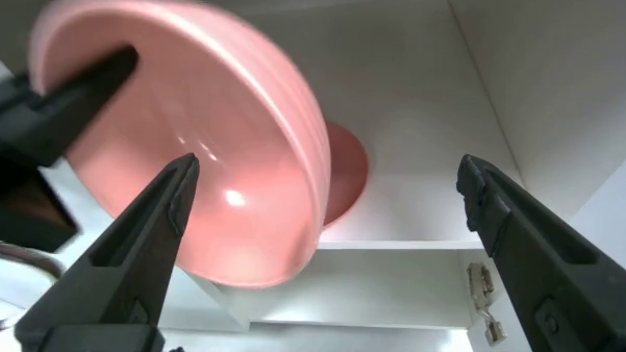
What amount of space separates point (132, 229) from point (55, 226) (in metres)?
0.10

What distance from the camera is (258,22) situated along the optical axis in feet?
1.98

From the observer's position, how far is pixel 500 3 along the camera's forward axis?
14.80 inches

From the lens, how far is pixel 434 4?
567 mm

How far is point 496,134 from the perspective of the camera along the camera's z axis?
1.275 feet

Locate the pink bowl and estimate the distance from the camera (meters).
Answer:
(241,157), 0.194 meters

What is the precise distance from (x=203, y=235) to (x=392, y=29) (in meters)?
0.47

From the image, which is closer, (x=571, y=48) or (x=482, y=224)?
(x=482, y=224)

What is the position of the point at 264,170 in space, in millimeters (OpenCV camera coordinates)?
(-28, -3, 192)

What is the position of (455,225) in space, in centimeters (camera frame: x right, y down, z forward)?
(14.0, 4.9, 33.5)

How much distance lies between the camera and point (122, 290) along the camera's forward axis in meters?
0.07

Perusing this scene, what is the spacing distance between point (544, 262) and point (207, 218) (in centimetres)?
17.0

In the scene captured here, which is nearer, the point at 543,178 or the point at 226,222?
the point at 226,222

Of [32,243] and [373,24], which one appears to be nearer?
[32,243]

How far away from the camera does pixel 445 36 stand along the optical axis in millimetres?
512

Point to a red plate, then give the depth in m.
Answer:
(347, 178), 0.363 m

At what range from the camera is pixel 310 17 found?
1.970 feet

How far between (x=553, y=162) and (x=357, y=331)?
497mm

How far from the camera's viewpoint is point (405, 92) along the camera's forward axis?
45.1 cm
